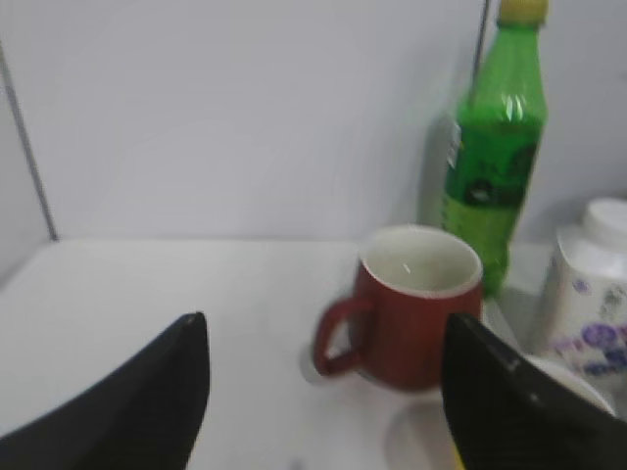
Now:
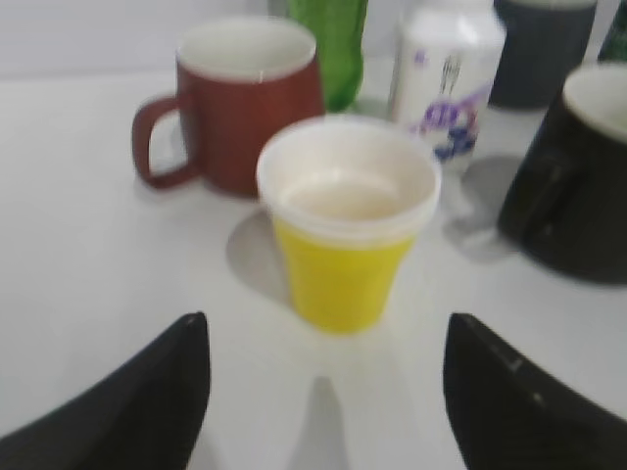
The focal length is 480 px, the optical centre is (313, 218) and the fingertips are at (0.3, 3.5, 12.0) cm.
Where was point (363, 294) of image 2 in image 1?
out of view
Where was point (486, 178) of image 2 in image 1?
out of view
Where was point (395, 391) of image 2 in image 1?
out of view
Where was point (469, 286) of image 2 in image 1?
out of view
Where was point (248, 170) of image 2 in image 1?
[410, 371]
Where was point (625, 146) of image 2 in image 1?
out of view
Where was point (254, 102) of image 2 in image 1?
[424, 312]
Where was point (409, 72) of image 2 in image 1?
[569, 295]
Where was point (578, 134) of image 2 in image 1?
out of view
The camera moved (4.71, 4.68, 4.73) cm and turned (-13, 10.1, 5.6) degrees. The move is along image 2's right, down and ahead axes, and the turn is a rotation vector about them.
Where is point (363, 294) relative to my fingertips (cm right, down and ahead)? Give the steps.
In image 1: out of view, so can't triangulate
Estimated depth ≈ 20.5 cm
Right of the camera = (x − centre x) × depth ÷ focal length = (363 − 313) × 20.5 ÷ 480 = 2.1 cm
Down from the camera = (y − centre y) × depth ÷ focal length = (294 − 218) × 20.5 ÷ 480 = 3.2 cm
From the fingertips = (right, down, depth) − fingertips = (2.1, 3.2, 20.5) − (0.3, 3.5, 12.0) = (1.8, -0.3, 8.5) cm
If I closed now, would that point be between the fingertips? no
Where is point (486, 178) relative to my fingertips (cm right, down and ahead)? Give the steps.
In image 1: out of view, so can't triangulate
Estimated depth ≈ 31.8 cm
Right of the camera = (x − centre x) × depth ÷ focal length = (486 − 313) × 31.8 ÷ 480 = 11.5 cm
Down from the camera = (y − centre y) × depth ÷ focal length = (178 − 218) × 31.8 ÷ 480 = -2.6 cm
From the fingertips = (right, down, depth) − fingertips = (11.5, -2.6, 31.8) − (0.3, 3.5, 12.0) = (11.2, -6.1, 19.8) cm
If I closed now, would that point be between the fingertips? no
